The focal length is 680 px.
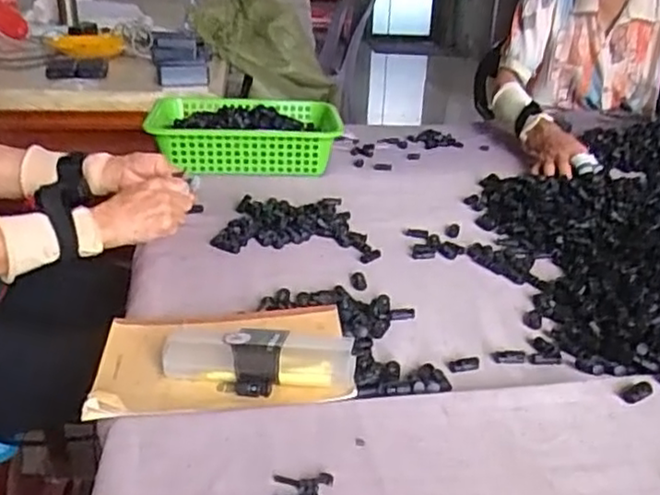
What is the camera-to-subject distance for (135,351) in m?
0.619

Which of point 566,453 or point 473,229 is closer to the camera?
point 566,453

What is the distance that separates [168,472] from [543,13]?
1.224 m

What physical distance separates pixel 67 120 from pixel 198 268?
45.89 inches

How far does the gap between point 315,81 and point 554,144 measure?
1.428 m

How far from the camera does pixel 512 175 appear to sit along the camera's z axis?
108.5 centimetres

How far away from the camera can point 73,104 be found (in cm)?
174.2

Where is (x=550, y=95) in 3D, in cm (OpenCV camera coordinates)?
(48.1, -33.1, 144.5)

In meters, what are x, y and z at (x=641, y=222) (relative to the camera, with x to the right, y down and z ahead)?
(0.393, -0.031, 0.834)

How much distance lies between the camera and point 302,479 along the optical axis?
1.508 ft

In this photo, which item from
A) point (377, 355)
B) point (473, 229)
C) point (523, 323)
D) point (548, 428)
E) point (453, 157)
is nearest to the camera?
point (548, 428)

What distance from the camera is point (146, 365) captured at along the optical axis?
60.4 centimetres

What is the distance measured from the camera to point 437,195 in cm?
104.7

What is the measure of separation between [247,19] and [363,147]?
1.421 meters

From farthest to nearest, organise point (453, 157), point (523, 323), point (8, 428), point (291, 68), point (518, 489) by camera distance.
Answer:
point (291, 68) → point (453, 157) → point (8, 428) → point (523, 323) → point (518, 489)

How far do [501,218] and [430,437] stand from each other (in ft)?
1.622

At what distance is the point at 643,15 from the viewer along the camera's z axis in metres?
1.363

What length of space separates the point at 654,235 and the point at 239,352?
0.525m

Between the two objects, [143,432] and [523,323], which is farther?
[523,323]

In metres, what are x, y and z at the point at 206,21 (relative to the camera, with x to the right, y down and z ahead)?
(-0.457, -0.843, 2.553)

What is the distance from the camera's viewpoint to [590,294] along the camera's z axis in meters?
0.729

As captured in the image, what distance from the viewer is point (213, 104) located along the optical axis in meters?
1.243

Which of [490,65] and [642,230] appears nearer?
[642,230]
